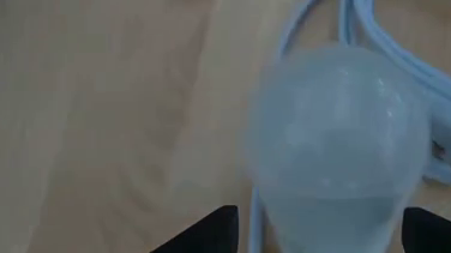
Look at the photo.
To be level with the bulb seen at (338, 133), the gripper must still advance 1.0 cm.
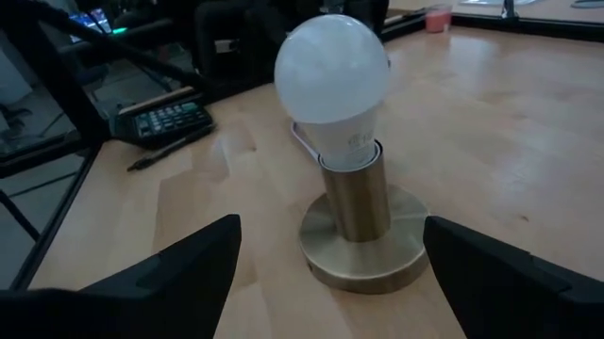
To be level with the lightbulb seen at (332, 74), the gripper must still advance 5.4 cm.
